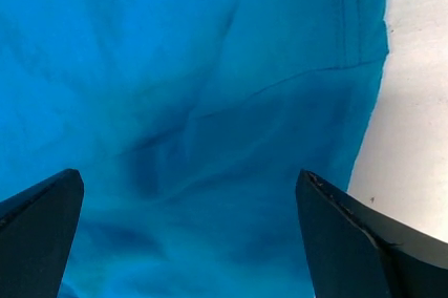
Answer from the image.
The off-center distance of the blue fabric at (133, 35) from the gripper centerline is 2cm left.
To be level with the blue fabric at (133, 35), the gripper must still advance 5cm.
